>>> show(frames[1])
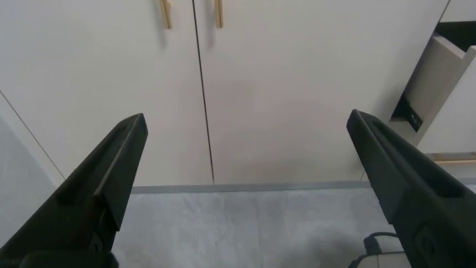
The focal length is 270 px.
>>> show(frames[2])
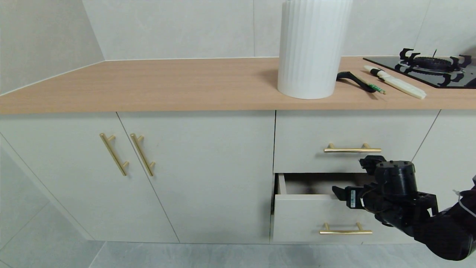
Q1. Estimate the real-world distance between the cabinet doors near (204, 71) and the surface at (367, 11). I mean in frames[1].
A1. 28.4 cm

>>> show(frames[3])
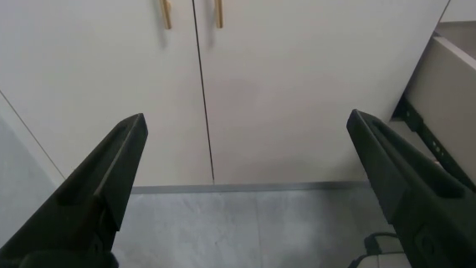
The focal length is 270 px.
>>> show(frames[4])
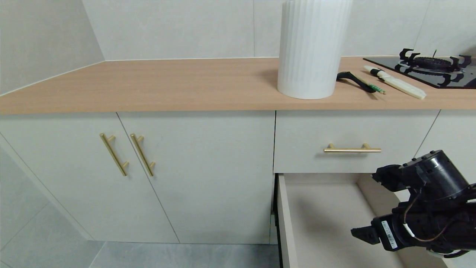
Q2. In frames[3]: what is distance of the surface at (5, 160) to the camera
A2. 54.3 cm

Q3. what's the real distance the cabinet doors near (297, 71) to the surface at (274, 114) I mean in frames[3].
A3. 10.6 cm

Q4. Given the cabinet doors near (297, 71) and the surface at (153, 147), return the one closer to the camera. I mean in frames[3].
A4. the cabinet doors near (297, 71)

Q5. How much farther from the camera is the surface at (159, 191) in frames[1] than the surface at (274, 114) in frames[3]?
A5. 23.8 cm

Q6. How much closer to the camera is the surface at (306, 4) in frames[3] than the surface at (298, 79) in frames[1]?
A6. 9.3 cm

